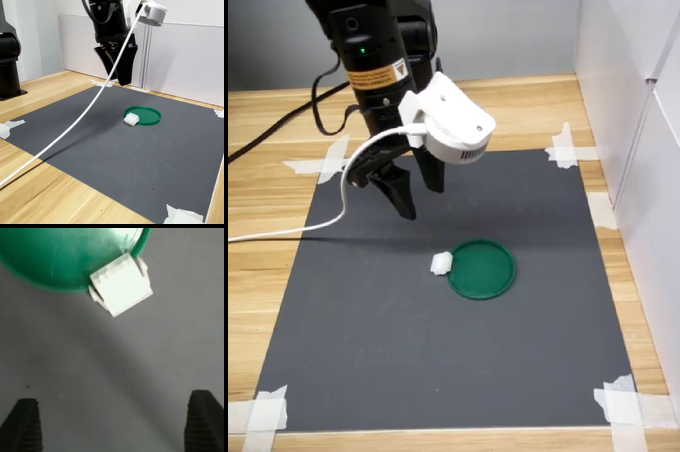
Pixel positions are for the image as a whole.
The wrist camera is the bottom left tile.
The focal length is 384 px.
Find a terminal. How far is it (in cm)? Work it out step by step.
Location: (121, 284)
Edges: (94, 301), (147, 268)
Size in pixels = sqrt((147 - 94)^2 + (301 - 268)^2) = 62 px
Physical size: about 3.0 cm
Depth = focal length * physical size / size in pixels = 384 * 3.0 / 62 = 18.6 cm
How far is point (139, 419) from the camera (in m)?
0.224
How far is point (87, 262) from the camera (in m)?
0.195
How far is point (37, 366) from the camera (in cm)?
21.0
